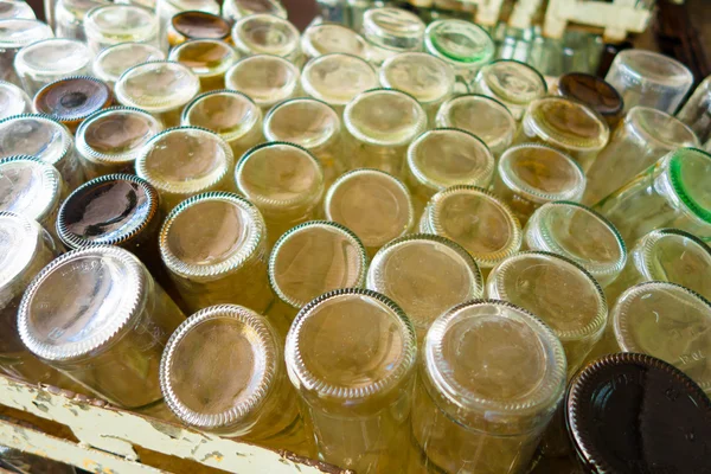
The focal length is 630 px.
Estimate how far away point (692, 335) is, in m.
0.328
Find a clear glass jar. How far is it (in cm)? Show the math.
Pixel: (101, 322)
Edge pixels: (46, 267), (161, 397)
Size in the image = √((161 − 46)² + (397 − 267)²) = 174 px
Actual size ≈ 9.0 cm
Depth = focal length × actual size / size in the image = 630 × 9.0 / 174 = 32.6 cm
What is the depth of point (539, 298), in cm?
33.8
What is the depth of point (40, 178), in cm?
38.2
